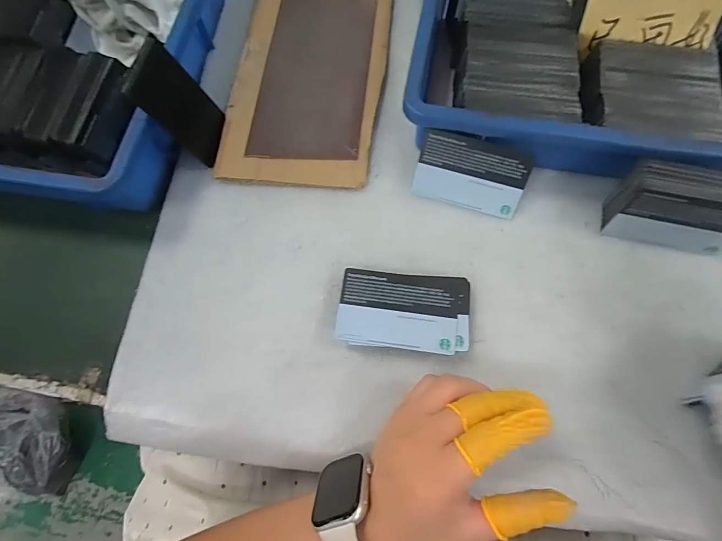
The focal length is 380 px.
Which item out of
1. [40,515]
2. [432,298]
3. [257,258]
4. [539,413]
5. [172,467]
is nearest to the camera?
[539,413]

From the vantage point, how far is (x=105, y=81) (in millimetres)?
294

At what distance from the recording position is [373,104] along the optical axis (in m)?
0.338

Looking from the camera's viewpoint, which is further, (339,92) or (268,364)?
(339,92)

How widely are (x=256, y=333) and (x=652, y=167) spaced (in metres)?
0.307

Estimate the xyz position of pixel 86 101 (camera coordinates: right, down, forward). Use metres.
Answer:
(-0.210, -0.129, 0.286)

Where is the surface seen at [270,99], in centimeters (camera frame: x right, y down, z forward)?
(-8.2, -15.4, 33.9)

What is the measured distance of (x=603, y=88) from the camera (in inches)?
10.93

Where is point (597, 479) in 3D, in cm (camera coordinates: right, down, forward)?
(15.8, 14.0, 25.1)

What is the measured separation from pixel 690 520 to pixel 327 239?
0.315m

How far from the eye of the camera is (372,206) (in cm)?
31.7

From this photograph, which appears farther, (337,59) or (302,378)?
(337,59)

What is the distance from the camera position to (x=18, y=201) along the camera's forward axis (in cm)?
32.6

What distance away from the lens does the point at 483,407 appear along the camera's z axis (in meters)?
0.211

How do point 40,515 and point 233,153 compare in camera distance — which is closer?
point 233,153

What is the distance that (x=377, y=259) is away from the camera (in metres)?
0.303

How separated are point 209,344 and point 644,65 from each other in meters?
0.388

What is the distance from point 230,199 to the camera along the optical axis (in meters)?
0.317

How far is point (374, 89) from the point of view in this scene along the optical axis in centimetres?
34.1

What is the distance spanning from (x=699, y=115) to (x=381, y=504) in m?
0.339

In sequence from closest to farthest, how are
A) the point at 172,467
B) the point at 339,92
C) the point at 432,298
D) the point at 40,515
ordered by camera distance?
the point at 432,298 → the point at 339,92 → the point at 172,467 → the point at 40,515

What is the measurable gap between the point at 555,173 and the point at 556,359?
154 millimetres

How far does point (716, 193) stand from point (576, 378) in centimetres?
15.6
